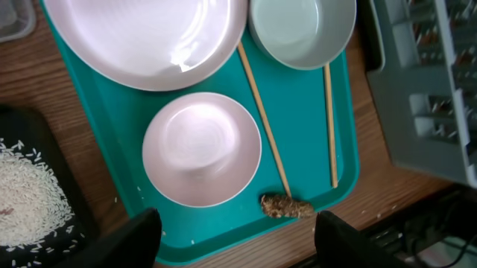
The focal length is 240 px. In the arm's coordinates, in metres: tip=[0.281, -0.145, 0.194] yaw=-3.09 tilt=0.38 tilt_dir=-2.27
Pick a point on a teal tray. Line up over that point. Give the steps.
Teal tray: at (121, 108)
Where the gripper would land: (193, 134)
Offset right in the picture ~ -0.075 m
Offset up in the picture ~ 0.032 m
Picture right, in the arm's axes = (cos(yaw), sin(yaw)) = (cos(-3.09), sin(-3.09)) = (-0.999, -0.052)
Picture up, in the arm's axes = (-sin(yaw), cos(yaw)) = (0.052, -0.999)
Move = offset right * picture right + offset up * picture up = -0.075 * (-0.999, -0.052) + 0.032 * (0.052, -0.999) = (0.077, -0.028) m
Target = tip + move = (0.281, -0.145) + (0.077, -0.028) = (0.358, -0.173) m
Distance to move = sqrt(0.077**2 + (-0.028)**2) = 0.082 m
Lined up before the move (within 0.02 m)? 0.082 >= 0.02, so no
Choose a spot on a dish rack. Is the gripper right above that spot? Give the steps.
Dish rack: at (419, 30)
Where the gripper would land: (193, 134)
Offset right in the picture ~ 0.227 m
Offset up in the picture ~ 0.113 m
Picture right, in the arm's axes = (cos(yaw), sin(yaw)) = (cos(-3.09), sin(-3.09)) = (-0.999, -0.052)
Picture up, in the arm's axes = (-sin(yaw), cos(yaw)) = (0.052, -0.999)
Move = offset right * picture right + offset up * picture up = 0.227 * (-0.999, -0.052) + 0.113 * (0.052, -0.999) = (-0.221, -0.125) m
Target = tip + move = (0.281, -0.145) + (-0.221, -0.125) = (0.060, -0.270) m
Distance to move = sqrt((-0.221)**2 + (-0.125)**2) = 0.254 m
Lined up (within 0.02 m)? 0.254 >= 0.02, so no
